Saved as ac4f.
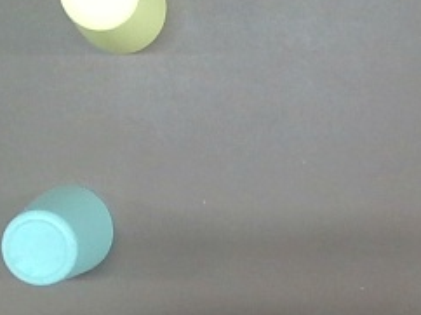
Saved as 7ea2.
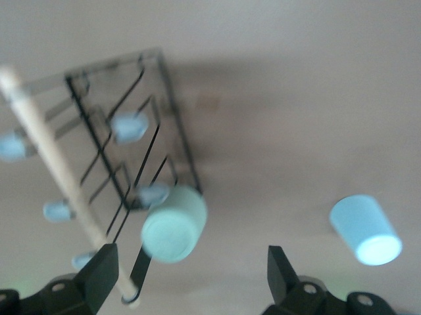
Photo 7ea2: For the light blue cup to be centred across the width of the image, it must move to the left.
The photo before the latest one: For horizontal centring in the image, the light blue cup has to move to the right.
